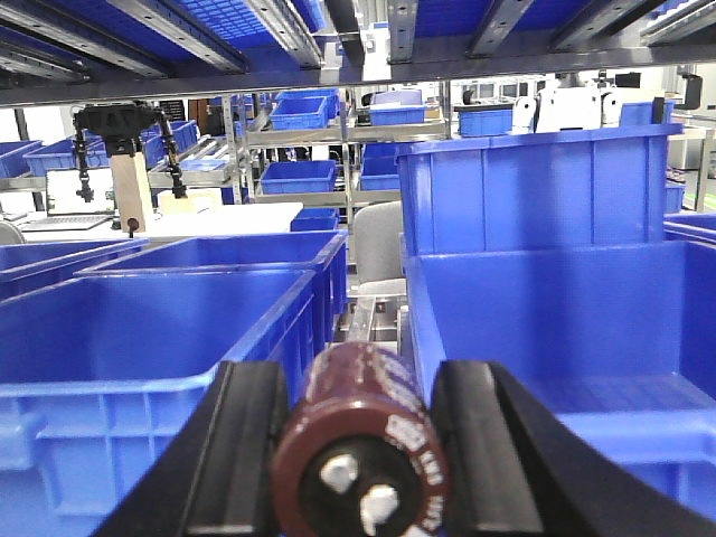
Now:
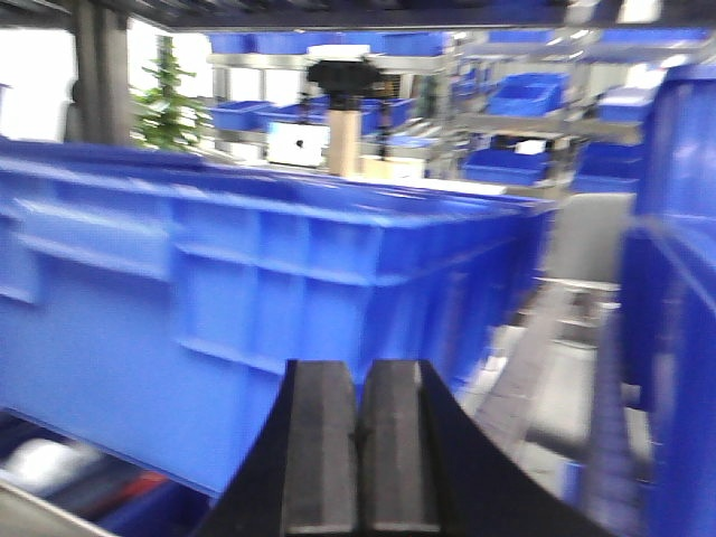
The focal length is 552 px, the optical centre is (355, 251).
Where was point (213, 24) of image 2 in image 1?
out of view
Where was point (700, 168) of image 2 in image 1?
[436, 218]
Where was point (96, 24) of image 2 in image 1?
out of view
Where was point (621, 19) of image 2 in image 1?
[363, 76]
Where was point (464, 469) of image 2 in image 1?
on the gripper
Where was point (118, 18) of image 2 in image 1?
out of view
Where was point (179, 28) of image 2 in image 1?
out of view
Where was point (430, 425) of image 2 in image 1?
on the gripper
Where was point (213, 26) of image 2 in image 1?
out of view
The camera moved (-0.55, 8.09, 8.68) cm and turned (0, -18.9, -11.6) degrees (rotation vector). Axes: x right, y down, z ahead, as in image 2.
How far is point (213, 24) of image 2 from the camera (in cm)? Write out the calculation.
Match in image 1: out of view, so can't triangulate
Depth ≈ 116.1 cm
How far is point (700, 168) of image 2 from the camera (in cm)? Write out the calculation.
Match in image 1: (436, 218)
Lens distortion: small
Without the rotation = (436, 218) rotated by (0, 18.9, 11.6) degrees = (644, 253)
Shift in y = 253 − 168 = 85 px
Pixels from centre = 253 − 251 = 2 px
Depth = (focal length × move down − pixels from centre × move ahead) ÷ shift = (552 × 8.09 − 2 × 8.68) ÷ 85 = (4465.68 − 17.36) ÷ 85 = 4448.32 ÷ 85 = 52.3 cm
